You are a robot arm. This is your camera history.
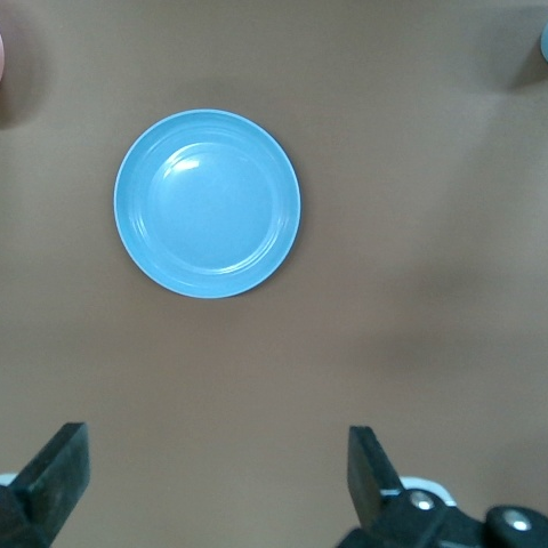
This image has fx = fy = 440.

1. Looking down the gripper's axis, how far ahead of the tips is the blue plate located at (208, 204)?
34 centimetres
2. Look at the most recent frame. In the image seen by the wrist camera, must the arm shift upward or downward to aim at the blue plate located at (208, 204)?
up
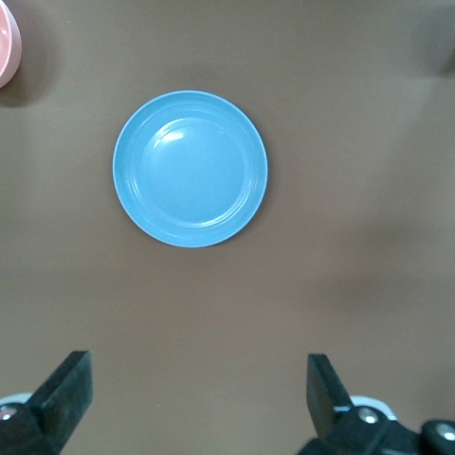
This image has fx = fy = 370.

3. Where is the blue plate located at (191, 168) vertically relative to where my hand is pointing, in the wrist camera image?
up: 10 centimetres
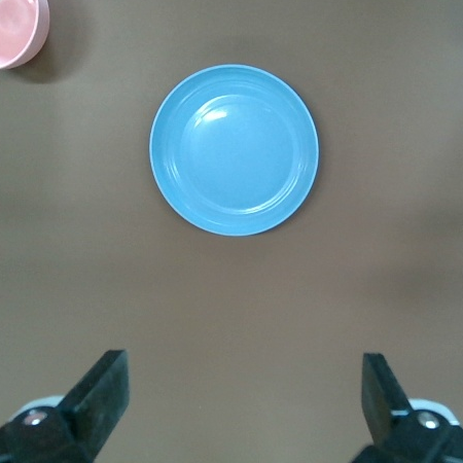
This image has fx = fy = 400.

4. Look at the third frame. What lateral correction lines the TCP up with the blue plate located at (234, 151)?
left: 4 centimetres
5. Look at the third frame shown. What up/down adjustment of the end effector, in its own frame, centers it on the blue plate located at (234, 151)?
up: 10 centimetres
